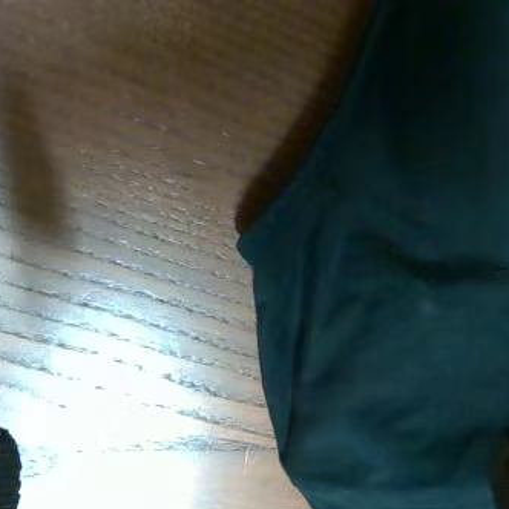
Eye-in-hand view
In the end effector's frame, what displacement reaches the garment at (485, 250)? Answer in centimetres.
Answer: 7.9 cm to the right, then 0.8 cm up, then 8.1 cm forward.
